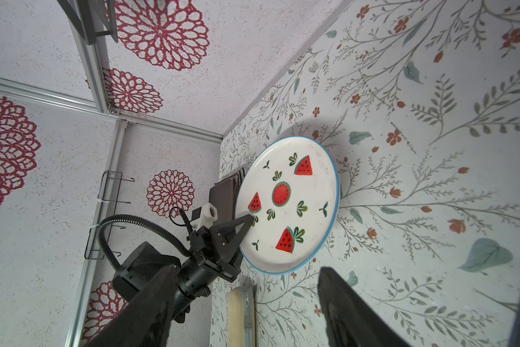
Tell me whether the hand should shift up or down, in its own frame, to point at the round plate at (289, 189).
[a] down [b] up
a

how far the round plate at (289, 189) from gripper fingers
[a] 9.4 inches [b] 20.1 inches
a

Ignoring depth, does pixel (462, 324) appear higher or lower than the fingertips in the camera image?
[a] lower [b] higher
a

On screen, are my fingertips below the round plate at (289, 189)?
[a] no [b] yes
b

